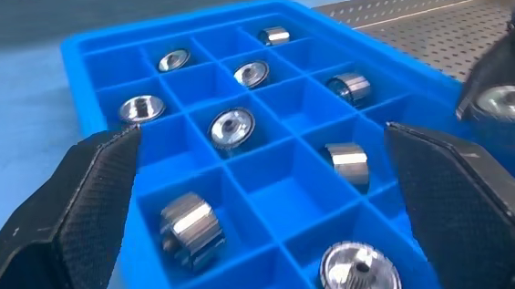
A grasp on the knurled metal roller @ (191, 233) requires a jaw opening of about 3.5 cm.
